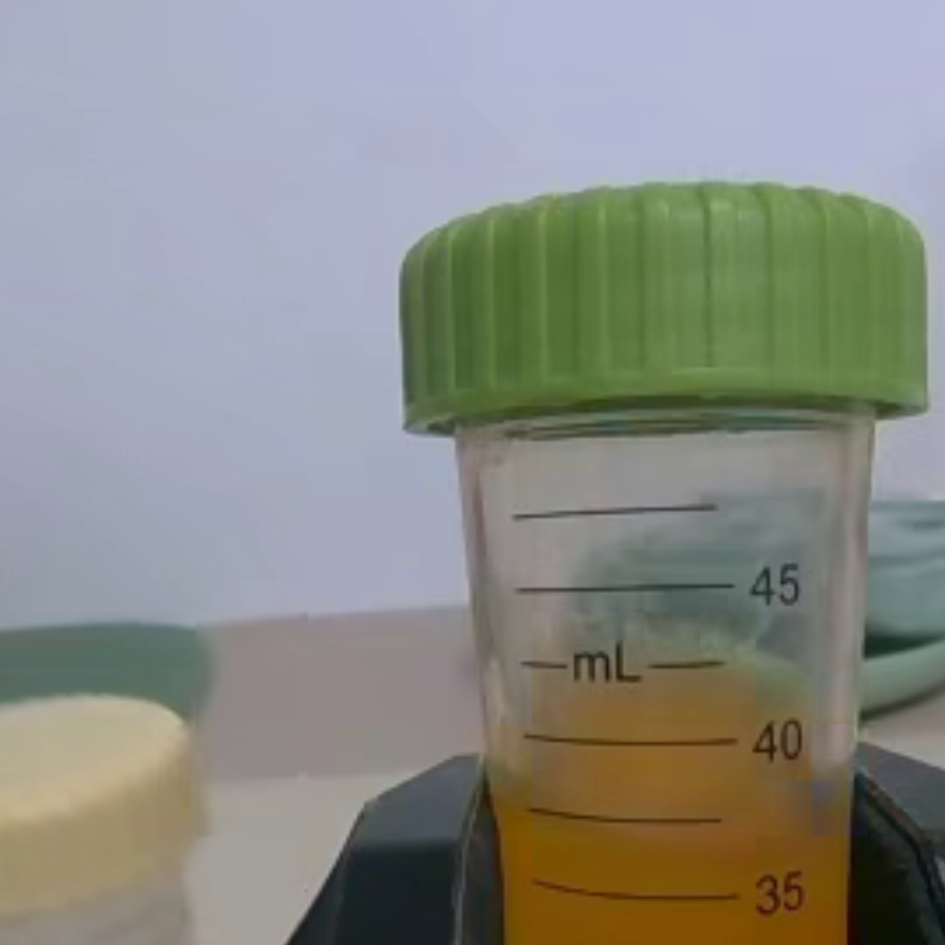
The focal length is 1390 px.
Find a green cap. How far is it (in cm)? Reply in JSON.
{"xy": [652, 292], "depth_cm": 7.6}
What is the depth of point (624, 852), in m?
0.09
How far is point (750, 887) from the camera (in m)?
0.09
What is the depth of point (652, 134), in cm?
56.0
